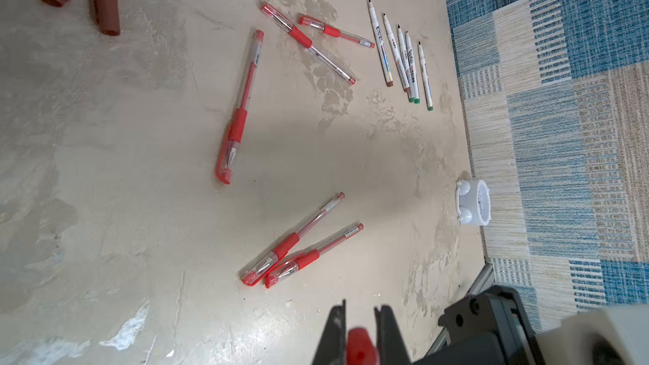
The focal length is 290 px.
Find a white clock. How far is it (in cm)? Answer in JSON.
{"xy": [476, 208], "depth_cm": 64.9}
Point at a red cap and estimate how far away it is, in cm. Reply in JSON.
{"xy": [359, 355], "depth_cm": 7.3}
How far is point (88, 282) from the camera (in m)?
0.179
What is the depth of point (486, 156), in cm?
78.3
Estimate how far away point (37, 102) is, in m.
0.173
